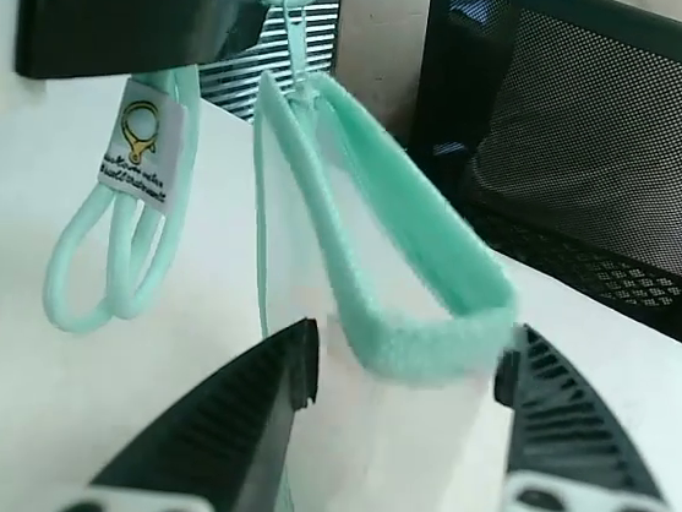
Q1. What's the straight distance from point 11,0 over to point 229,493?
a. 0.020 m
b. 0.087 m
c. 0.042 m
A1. b

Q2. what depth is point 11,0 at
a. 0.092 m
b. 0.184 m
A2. a

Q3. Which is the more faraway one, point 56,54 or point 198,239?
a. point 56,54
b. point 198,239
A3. b

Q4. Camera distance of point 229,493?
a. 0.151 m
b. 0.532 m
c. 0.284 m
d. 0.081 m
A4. d

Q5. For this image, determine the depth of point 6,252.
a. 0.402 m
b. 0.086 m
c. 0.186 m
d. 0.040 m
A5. a

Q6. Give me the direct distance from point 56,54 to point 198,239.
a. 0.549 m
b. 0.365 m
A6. b

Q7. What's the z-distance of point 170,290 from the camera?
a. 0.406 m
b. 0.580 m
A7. a

